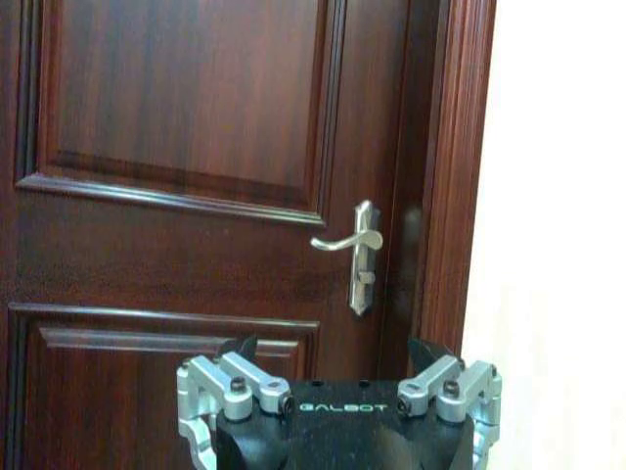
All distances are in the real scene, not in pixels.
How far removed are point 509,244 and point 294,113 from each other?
1.260 feet

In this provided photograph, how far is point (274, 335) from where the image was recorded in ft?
1.766

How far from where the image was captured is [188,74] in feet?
1.600

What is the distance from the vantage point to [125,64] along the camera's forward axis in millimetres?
468

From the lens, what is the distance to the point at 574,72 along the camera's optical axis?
0.530m

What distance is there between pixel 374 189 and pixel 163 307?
375 millimetres

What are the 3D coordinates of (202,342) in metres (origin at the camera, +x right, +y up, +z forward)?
(-0.186, -0.127, 0.512)

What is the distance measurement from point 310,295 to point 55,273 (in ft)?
1.249

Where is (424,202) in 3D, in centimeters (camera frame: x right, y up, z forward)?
(16.5, 4.0, 49.5)

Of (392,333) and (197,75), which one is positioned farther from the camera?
(392,333)

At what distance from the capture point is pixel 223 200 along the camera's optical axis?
19.99 inches

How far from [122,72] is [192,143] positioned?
0.394 ft

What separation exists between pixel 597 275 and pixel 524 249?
6.13 inches

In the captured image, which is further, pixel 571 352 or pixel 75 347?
pixel 571 352

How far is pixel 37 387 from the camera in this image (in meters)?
0.470

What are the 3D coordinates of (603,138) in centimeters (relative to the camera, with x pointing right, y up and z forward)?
(48.8, 12.5, 54.8)

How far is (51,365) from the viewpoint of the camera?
0.471 meters

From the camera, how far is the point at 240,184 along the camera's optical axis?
0.514m

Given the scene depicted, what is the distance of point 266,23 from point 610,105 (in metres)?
0.589

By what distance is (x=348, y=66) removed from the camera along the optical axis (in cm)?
54.2

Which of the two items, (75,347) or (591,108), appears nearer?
(75,347)
